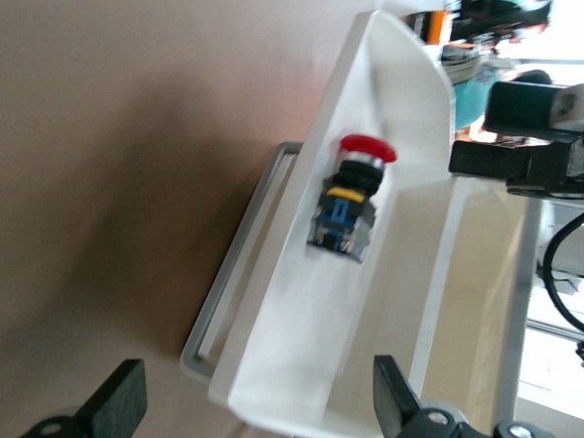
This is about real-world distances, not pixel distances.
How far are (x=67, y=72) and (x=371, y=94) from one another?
0.23 meters

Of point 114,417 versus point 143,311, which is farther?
point 143,311

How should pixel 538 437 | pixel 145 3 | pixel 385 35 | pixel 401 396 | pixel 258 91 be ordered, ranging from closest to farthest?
1. pixel 538 437
2. pixel 401 396
3. pixel 145 3
4. pixel 385 35
5. pixel 258 91

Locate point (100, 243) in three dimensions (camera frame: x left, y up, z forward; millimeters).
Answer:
(139, -18, 277)

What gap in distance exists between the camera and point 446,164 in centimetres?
38.9

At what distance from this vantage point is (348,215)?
0.28 meters

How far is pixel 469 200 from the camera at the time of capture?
0.40 m

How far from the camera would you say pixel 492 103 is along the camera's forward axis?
22.8cm

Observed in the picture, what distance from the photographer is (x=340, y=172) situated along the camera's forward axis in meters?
0.30

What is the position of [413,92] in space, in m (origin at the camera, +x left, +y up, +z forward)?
(-0.108, 0.112, 0.344)

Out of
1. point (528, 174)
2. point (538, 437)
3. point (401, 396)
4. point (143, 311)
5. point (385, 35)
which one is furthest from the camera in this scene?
point (143, 311)

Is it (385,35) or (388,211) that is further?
(388,211)

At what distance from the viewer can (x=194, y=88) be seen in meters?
0.34

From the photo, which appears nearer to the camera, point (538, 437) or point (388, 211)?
point (538, 437)

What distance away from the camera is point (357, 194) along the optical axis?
289 millimetres

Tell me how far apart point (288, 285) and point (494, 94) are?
18.2cm

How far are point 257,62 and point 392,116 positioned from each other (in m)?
0.16

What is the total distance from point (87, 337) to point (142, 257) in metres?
0.07

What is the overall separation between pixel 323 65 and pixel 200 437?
1.718ft

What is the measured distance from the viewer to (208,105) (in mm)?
355

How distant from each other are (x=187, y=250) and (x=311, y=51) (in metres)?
0.33

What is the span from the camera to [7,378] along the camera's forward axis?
0.23m

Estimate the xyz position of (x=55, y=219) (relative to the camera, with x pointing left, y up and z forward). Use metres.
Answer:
(0.152, -0.001, 0.243)
